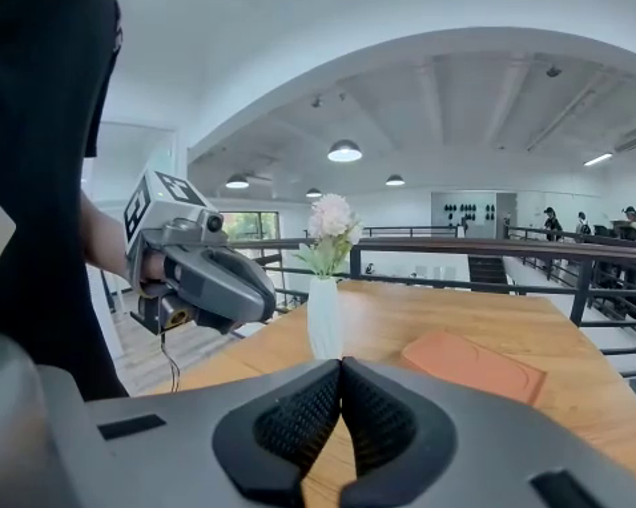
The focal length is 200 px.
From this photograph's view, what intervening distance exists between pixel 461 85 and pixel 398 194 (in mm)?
3597

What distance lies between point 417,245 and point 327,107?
12.498ft

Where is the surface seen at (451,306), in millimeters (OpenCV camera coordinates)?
(510, 203, 661)

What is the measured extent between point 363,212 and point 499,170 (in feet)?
14.33

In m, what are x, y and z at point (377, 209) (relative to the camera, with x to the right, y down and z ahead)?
(1.920, -1.474, 6.340)

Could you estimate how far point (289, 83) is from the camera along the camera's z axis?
1.26m

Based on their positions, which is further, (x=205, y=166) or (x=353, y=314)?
(x=205, y=166)

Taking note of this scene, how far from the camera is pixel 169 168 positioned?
6.222ft

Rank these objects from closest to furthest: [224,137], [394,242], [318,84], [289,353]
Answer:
[289,353]
[394,242]
[318,84]
[224,137]

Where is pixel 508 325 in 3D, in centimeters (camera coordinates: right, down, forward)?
(60.6, 22.9, 46.0)

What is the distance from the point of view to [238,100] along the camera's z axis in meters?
1.57

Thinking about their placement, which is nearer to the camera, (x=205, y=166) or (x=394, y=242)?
(x=394, y=242)

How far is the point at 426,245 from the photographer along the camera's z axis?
0.94 metres

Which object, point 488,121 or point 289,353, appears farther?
point 488,121

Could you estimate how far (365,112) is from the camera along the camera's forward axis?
3726mm

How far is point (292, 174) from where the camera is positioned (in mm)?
5957

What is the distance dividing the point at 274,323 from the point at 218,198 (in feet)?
19.23

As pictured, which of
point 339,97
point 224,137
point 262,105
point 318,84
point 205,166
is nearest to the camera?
point 318,84

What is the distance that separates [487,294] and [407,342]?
0.56m

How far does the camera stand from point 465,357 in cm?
30.0

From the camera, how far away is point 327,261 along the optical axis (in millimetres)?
374

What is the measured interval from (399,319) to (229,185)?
16.599ft

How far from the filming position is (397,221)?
611.2 cm
